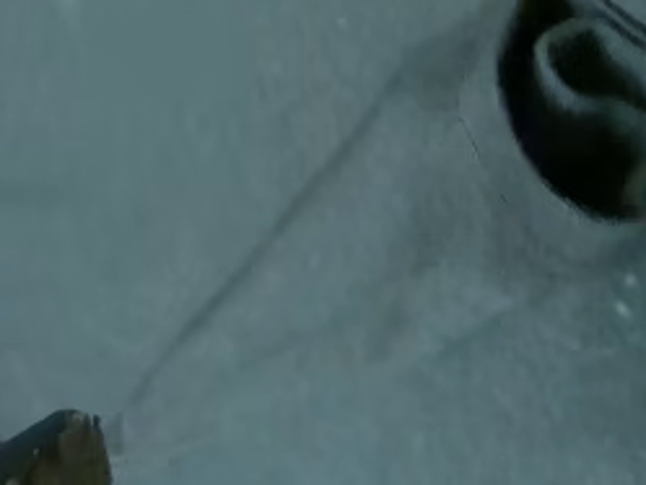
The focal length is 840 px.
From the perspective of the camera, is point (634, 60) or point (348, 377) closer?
point (634, 60)

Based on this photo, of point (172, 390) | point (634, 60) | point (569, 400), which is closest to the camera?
point (634, 60)

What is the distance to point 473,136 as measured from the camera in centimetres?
17.6

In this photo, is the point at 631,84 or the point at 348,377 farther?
the point at 348,377

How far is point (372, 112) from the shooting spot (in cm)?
19.5

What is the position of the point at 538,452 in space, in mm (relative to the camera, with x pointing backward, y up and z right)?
(-198, -49, 51)

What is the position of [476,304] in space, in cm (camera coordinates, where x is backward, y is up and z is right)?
(-19.5, -1.4, 3.6)

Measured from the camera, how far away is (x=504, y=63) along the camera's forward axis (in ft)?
0.528

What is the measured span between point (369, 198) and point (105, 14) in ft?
0.372

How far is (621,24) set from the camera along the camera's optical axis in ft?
0.464

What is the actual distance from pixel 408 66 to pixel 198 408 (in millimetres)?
176

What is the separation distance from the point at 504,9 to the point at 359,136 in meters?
0.054

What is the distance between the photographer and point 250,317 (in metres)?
0.267

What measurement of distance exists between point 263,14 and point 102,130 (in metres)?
0.102

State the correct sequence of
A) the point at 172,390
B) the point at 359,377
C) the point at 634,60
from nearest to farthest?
the point at 634,60 → the point at 359,377 → the point at 172,390

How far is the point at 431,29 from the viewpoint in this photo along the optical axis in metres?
0.173

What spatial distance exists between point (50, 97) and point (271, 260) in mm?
118

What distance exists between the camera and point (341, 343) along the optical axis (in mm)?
238

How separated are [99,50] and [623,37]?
0.601ft

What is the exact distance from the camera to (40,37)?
0.980 ft

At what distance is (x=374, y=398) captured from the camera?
0.775 ft

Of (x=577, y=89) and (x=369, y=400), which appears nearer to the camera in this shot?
(x=577, y=89)

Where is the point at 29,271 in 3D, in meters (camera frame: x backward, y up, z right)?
(-0.381, -0.011, -0.125)
